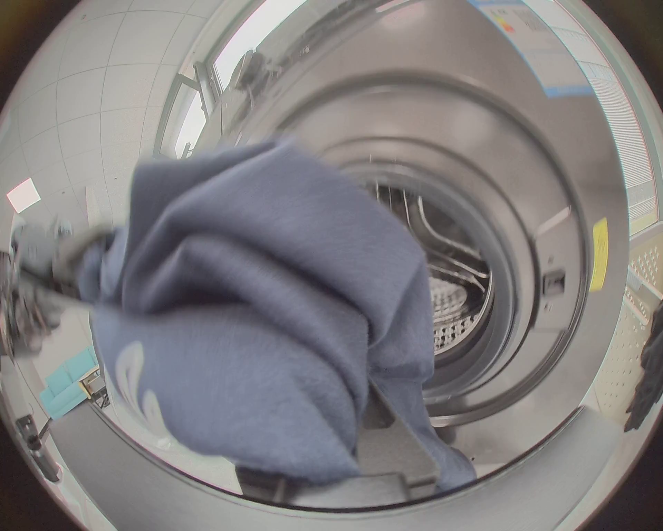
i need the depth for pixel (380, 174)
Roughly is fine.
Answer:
14 cm or so.
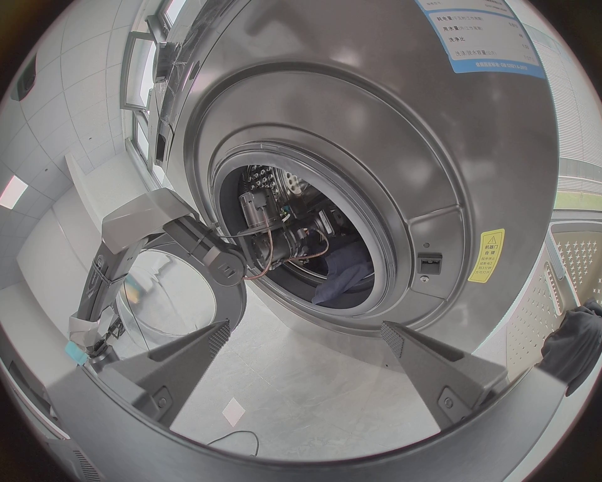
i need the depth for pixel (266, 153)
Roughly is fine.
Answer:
14 cm or so.
